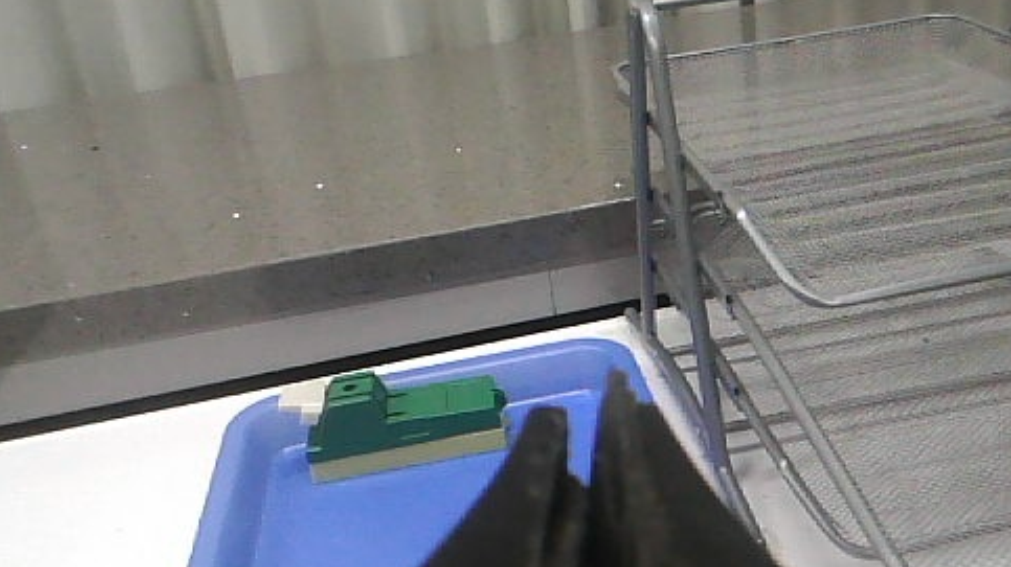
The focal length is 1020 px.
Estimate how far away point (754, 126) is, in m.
0.68
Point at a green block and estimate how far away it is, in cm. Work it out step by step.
Pixel: (375, 427)
Endpoints: (309, 433), (503, 396)
Size in the image = √((503 − 309)² + (433 − 396)²) = 197 px
True size ≈ 11.6 cm
Depth = focal length × true size ÷ size in the image = 1020 × 11.6 ÷ 197 = 60.1 cm
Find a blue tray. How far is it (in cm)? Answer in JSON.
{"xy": [296, 557], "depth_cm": 56.0}
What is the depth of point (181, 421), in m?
0.71
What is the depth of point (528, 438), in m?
0.11
